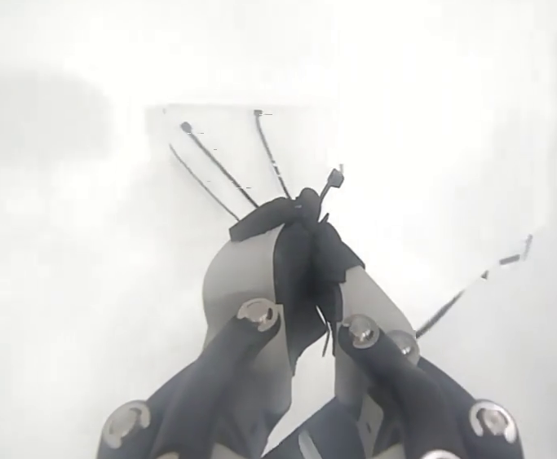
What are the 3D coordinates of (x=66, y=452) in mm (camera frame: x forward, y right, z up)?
(256, -138, -149)

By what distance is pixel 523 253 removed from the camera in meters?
1.632

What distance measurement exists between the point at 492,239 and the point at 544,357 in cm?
236.8

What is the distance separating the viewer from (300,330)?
0.116m

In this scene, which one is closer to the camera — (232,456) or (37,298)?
(232,456)

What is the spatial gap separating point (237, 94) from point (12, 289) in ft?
0.550

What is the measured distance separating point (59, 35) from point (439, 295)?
37.5 centimetres

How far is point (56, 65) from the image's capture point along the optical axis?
0.194 m

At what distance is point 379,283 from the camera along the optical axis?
13.10 inches

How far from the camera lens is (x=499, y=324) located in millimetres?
1730

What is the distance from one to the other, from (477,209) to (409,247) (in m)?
0.095

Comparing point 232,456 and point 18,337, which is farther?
point 18,337

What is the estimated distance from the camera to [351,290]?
4.09 inches

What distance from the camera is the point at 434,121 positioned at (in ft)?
0.989

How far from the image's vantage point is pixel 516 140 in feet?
1.158

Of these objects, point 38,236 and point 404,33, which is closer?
point 38,236

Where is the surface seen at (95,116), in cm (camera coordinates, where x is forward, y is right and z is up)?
(20.6, -9.5, 5.9)

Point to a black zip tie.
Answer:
[327, 191]
